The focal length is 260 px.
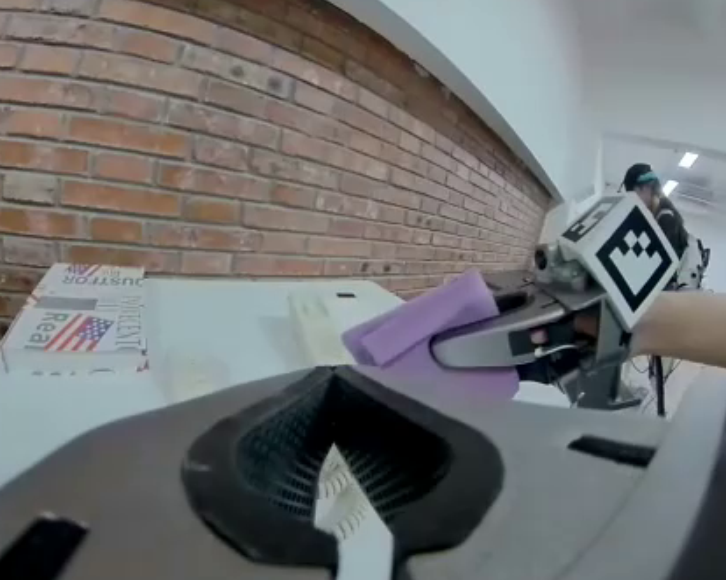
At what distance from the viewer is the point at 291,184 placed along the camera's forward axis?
56.7 centimetres

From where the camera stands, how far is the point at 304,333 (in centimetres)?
36.6

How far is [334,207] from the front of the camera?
2.200 feet

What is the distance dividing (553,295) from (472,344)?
2.80 inches

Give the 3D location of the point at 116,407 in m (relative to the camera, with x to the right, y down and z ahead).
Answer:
(-0.239, 0.133, 0.198)

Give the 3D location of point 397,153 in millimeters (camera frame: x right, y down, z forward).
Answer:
(113, -410, 736)

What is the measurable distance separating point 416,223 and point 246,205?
0.605m

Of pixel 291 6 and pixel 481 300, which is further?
pixel 291 6

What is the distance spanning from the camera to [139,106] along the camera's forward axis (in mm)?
298

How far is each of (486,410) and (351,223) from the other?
2.276ft

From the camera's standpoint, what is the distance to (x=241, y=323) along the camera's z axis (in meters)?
0.427

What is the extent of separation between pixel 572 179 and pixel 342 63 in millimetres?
2465

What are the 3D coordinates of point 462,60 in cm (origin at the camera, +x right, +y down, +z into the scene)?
(31.2, -64.1, 57.6)

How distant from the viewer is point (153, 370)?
26.2 centimetres

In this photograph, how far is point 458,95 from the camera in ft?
2.453

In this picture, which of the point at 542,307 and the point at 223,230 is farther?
the point at 223,230

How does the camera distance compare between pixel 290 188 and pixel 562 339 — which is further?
pixel 290 188

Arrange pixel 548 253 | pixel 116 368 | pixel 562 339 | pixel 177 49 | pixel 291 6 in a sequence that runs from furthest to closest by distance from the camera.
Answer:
pixel 291 6
pixel 177 49
pixel 116 368
pixel 548 253
pixel 562 339

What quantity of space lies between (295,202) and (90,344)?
496 mm

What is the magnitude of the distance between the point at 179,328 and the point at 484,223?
137.0 centimetres

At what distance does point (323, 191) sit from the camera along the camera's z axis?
24.77 inches

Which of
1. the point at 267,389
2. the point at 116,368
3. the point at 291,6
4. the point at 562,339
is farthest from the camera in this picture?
the point at 291,6

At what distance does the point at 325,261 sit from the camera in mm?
725
